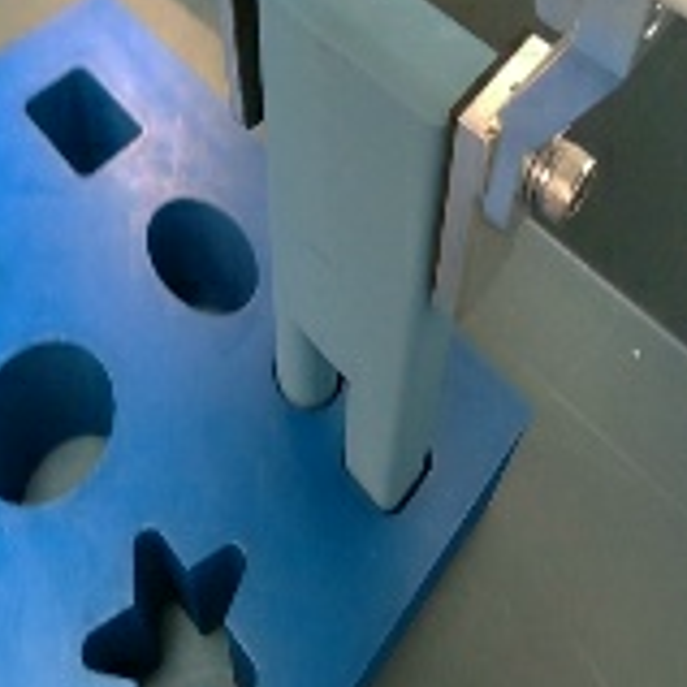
Let me know the depth of point (84,330). Give it in millimetres.
220 mm
Quick one: depth of point (248,568), in millimetres?
193 mm
Let me know whether point (41,585) is farther from the camera than 300 mm.
nope
Depth to point (473,118), please. Give it in millimetres.
107 mm
Is point (499,386) further away from the camera than point (499,360)?
nope
